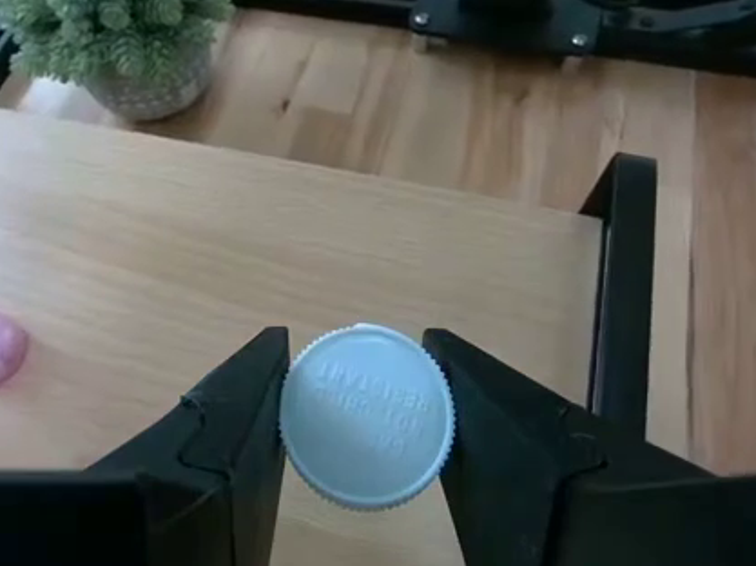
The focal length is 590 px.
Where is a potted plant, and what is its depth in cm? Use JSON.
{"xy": [113, 2], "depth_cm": 32.1}
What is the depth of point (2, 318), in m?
0.184
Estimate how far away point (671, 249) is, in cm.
33.4
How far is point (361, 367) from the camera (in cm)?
9.2
